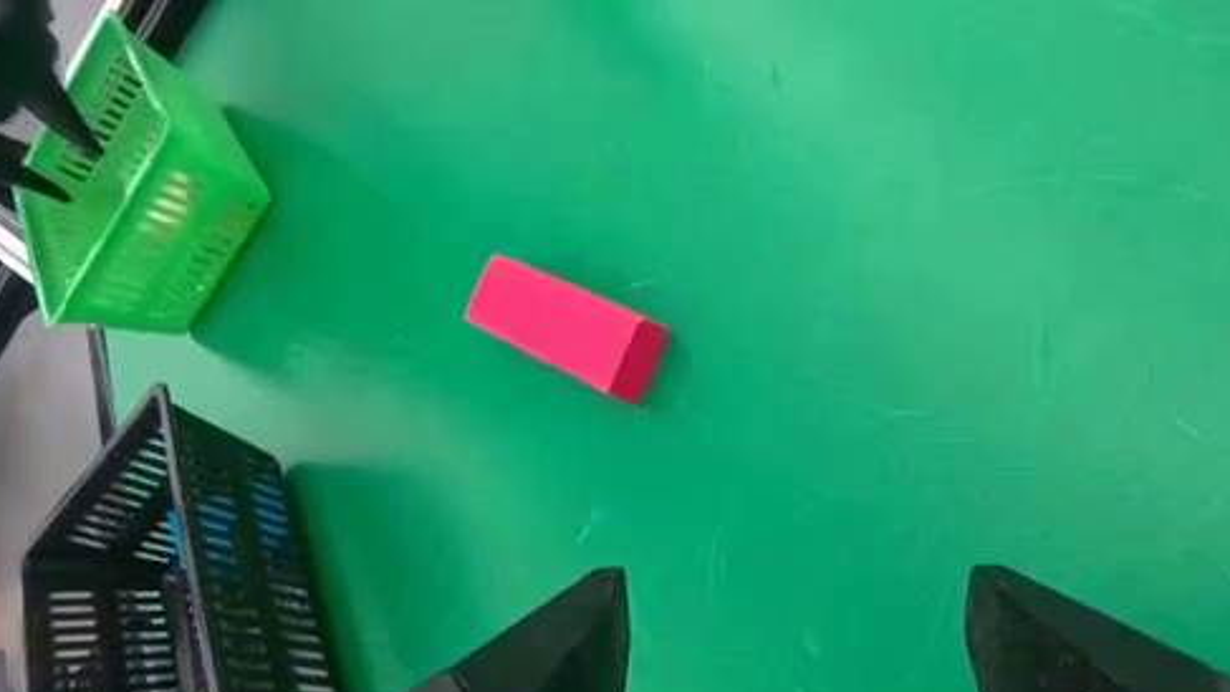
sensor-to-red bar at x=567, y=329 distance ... 9 inches.
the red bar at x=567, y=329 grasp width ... 1 inch.
